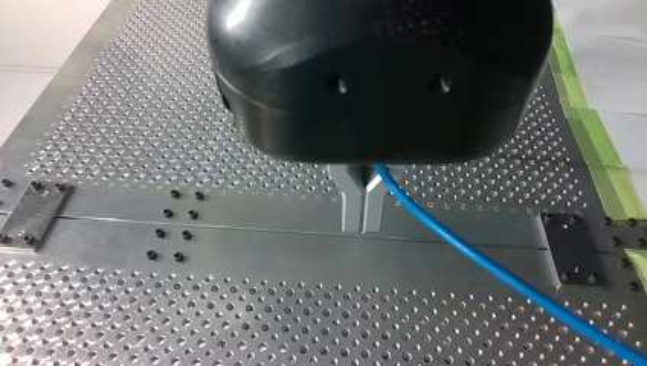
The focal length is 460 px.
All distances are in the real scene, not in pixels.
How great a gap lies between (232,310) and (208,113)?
32.3cm

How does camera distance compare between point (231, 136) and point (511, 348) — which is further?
point (231, 136)

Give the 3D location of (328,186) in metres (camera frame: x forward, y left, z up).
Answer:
(0.591, 0.000, 0.014)

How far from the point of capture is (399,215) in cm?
56.2

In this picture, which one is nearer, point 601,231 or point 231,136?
point 601,231

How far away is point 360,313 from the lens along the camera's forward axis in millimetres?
477

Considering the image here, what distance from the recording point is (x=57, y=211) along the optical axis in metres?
0.551

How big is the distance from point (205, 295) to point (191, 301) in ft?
0.049

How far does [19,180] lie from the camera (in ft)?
1.920

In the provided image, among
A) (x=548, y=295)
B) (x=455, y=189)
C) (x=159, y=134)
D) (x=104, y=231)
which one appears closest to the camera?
(x=548, y=295)

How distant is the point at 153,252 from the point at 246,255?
0.102 m

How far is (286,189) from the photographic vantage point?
58.5cm

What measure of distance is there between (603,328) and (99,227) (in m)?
0.558

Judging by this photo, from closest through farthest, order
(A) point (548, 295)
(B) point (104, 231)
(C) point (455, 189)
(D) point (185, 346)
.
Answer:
(D) point (185, 346)
(A) point (548, 295)
(B) point (104, 231)
(C) point (455, 189)

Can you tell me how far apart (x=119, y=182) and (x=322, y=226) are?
0.869ft

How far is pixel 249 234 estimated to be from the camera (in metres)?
0.539

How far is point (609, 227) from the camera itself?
554mm

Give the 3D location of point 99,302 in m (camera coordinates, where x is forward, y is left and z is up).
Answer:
(0.479, 0.235, -0.108)

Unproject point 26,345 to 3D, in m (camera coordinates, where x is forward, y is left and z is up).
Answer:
(0.447, 0.291, -0.143)

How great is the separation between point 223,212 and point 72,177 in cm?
20.5

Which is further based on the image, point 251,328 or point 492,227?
point 492,227

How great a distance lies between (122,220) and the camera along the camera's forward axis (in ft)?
1.801

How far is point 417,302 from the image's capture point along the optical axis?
48.7cm
